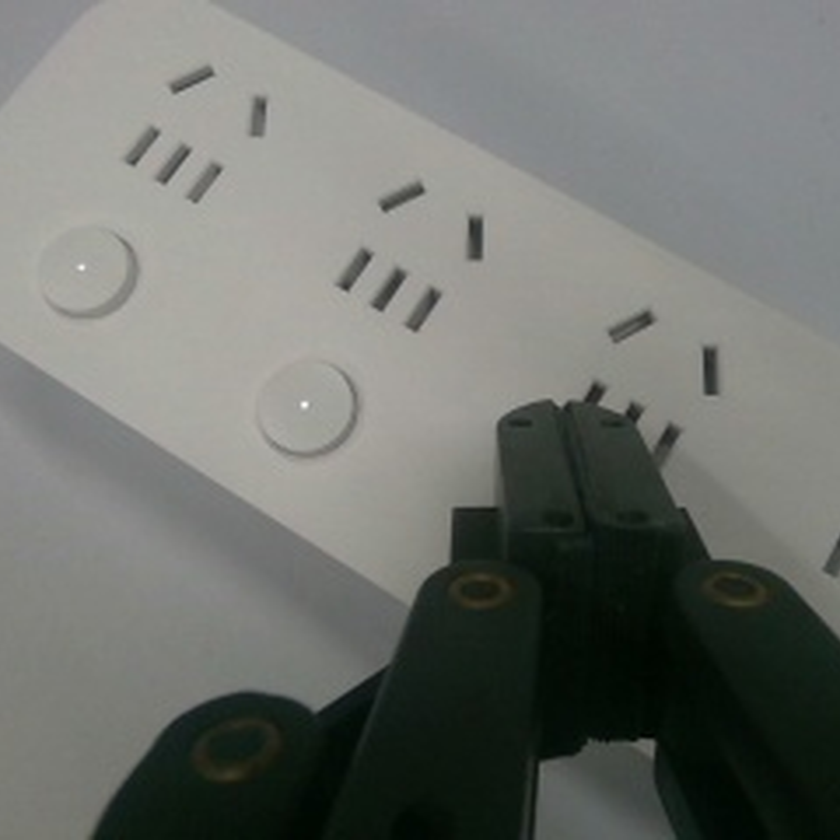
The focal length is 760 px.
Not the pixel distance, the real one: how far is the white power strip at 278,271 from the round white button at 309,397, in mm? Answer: 21mm
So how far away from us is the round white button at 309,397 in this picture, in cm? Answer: 11.2cm
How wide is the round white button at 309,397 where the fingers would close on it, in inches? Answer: 0.5in
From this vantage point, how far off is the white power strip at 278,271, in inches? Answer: 4.6in
